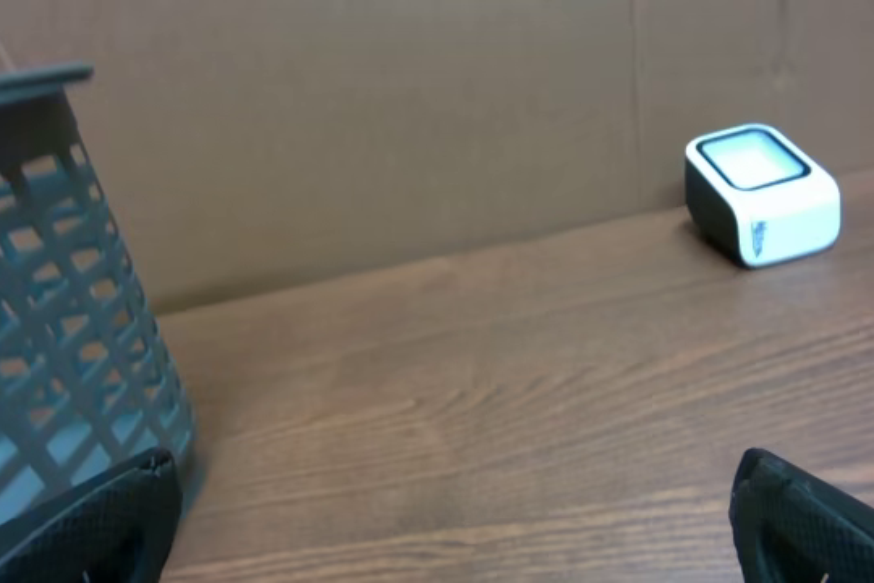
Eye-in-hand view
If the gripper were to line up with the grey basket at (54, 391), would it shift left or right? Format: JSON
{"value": "left"}
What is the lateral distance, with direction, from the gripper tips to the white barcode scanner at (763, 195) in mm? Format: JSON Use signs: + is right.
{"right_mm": 263}
